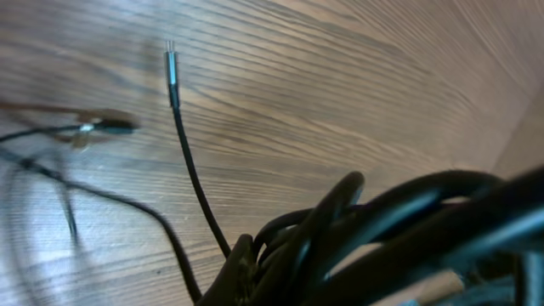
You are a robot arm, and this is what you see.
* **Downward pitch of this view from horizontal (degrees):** 50
